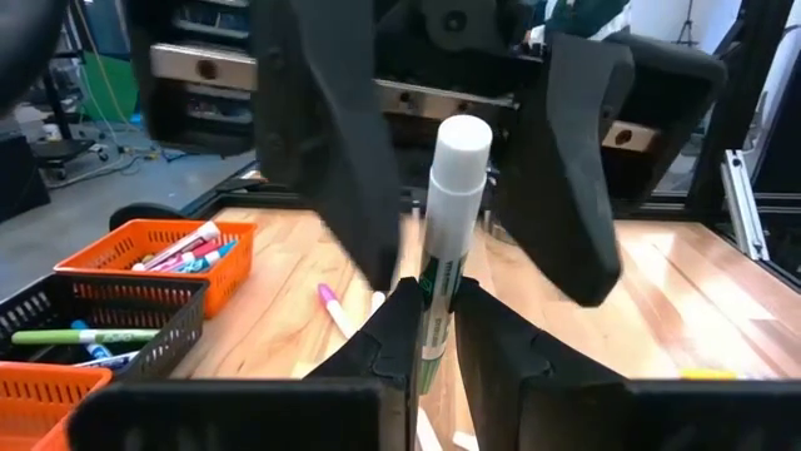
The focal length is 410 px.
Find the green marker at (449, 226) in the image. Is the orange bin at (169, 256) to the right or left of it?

Left

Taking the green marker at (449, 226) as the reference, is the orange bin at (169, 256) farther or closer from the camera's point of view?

Farther

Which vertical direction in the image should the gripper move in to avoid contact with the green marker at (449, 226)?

Down

